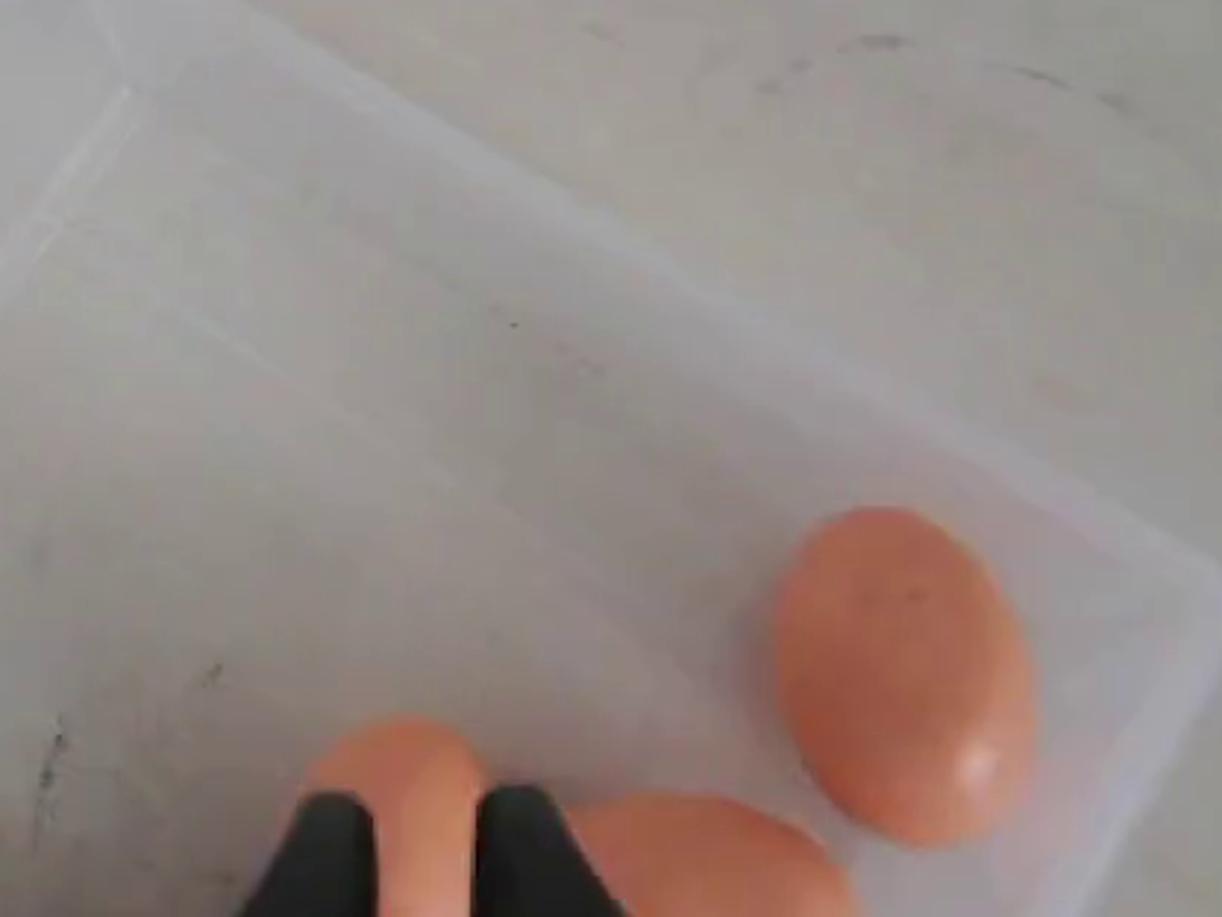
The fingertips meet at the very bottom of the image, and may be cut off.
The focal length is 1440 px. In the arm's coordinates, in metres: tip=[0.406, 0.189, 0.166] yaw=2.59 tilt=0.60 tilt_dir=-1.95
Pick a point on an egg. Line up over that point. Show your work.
Egg: at (418, 762)
Spot straight below the gripper: (511, 870)
Error right in the picture ≈ -0.015 m
Error up in the picture ≈ 0.018 m
Picture right, in the arm's axes = (cos(yaw), sin(yaw)) = (cos(2.59), sin(2.59)) = (-0.852, 0.524)
Picture up, in the arm's axes = (-sin(yaw), cos(yaw)) = (-0.524, -0.852)
Move = error right * picture right + error up * picture up = -0.015 * (-0.852, 0.524) + 0.018 * (-0.524, -0.852) = (0.003, -0.023) m
New position = tip + move = (0.406, 0.189) + (0.003, -0.023) = (0.409, 0.166) m
Distance to move = sqrt(0.003^2 + (-0.023)^2) = 0.023 m
Lined up to begin with (within 0.02 m)? 0.023 >= 0.02, so no
